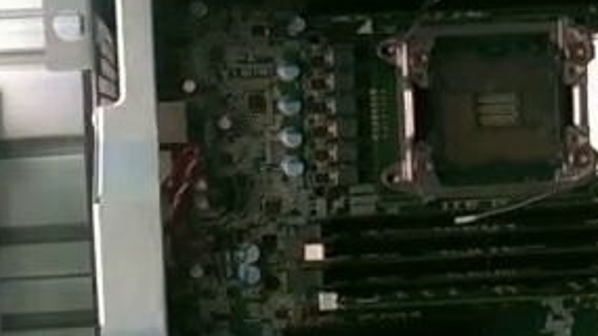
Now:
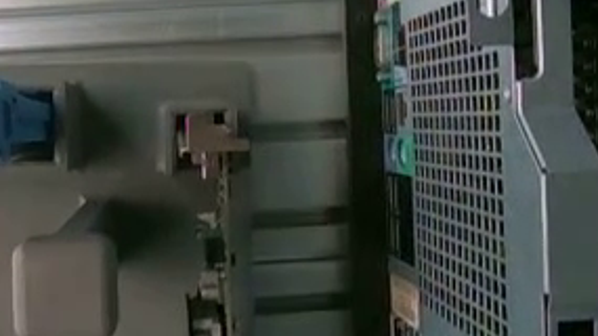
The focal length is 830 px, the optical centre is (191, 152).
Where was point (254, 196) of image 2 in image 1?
[2, 212]
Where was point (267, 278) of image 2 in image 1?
[15, 294]
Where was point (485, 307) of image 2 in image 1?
hidden
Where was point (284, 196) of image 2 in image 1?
[31, 212]
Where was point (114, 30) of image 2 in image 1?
out of view
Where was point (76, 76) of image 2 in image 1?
out of view
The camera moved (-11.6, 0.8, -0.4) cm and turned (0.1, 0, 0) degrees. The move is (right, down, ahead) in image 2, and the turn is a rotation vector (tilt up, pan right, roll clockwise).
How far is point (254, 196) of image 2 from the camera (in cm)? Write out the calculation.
Same point in image 1: (2, 212)
Lens distortion: small
Corrected for the turn = (2, 212) rotated by (-0.1, 0, 0) degrees = (2, 213)
Parallax in x = 2 - 254 = -252 px
Pixels from centre = 2 - 191 = -189 px
Depth = (focal length * move right - pixels from centre * move ahead) / parallax = (830 * (-11.6) - (-189) * (-0.4)) / (-252) = (-9628 - 75.6) / (-252) = -9703.6 / (-252) = 38.5 cm
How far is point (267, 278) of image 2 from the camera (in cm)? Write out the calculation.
Same point in image 1: (15, 294)
Lens distortion: small
Corrected for the turn = (15, 294) rotated by (-0.1, 0, 0) degrees = (15, 295)
Parallax in x = 15 - 267 = -252 px
Pixels from centre = 15 - 191 = -176 px
Depth = (focal length * move right - pixels from centre * move ahead) / parallax = (830 * (-11.6) - (-176) * (-0.4)) / (-252) = (-9628 - 70.4) / (-252) = -9698.4 / (-252) = 38.5 cm
